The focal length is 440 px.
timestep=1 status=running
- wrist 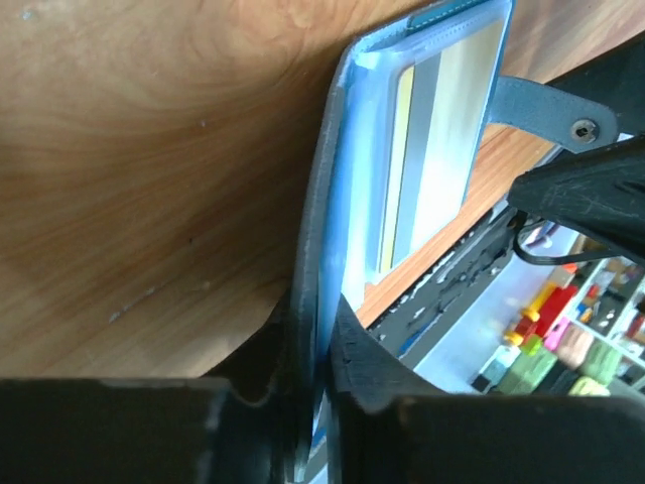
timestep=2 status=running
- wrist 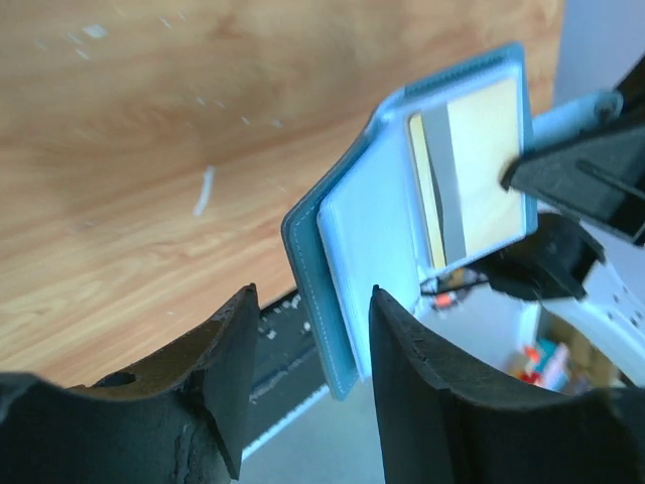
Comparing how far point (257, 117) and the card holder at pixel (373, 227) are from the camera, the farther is point (257, 117).
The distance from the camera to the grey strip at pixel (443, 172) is 20.9 centimetres.
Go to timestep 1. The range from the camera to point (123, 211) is 8.9 centimetres.
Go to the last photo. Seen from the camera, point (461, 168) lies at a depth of 21.0 centimetres.
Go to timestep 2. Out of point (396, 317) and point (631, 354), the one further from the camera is point (631, 354).
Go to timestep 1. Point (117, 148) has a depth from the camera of 8.1 centimetres.
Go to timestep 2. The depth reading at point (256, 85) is 28.9 centimetres.
